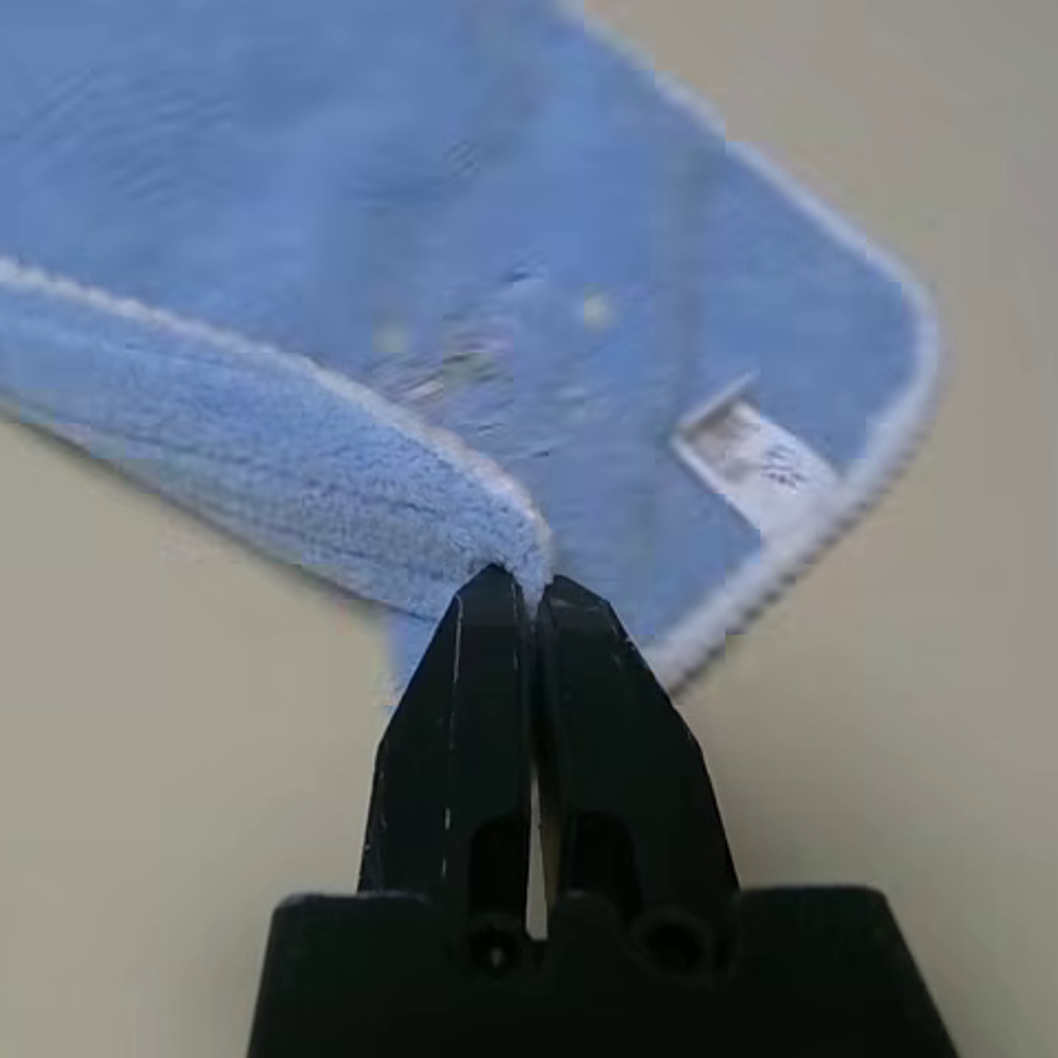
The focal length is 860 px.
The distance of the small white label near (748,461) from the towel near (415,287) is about 8 cm.
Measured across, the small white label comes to 3 cm.
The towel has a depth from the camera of 18 cm.
